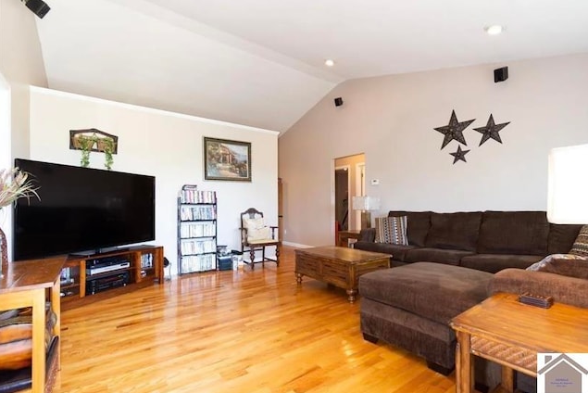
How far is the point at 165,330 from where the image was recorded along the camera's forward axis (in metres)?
2.57

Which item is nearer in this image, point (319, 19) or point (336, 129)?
point (319, 19)

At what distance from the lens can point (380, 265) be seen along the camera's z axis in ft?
11.2

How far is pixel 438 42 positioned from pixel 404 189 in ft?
7.41

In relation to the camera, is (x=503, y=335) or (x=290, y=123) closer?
(x=503, y=335)

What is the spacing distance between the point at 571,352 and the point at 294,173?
642 cm

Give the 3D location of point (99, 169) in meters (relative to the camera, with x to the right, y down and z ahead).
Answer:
(-2.35, -0.33, 3.73)

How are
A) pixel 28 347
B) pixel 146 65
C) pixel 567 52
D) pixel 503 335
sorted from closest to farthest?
pixel 503 335 → pixel 28 347 → pixel 567 52 → pixel 146 65

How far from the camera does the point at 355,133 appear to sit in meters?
5.82

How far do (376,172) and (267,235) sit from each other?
2.22 meters

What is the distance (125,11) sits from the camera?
3.50 m

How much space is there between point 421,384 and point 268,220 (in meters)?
4.18

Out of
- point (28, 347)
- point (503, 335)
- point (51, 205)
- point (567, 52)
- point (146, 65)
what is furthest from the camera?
point (146, 65)

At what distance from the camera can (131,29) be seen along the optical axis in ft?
12.2

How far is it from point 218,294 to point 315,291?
1120 millimetres

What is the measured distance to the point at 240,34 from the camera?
377cm

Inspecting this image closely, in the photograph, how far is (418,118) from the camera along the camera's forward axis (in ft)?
15.9

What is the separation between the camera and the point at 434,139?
4.65m

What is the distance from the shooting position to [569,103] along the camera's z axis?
3.49m

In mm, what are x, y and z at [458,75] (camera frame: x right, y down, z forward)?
(2322, -1702, 4346)

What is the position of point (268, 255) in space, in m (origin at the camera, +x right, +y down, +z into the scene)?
(-0.49, 1.10, 5.76)

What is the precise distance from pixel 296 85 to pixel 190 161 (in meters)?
2.48

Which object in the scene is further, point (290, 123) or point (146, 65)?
point (290, 123)
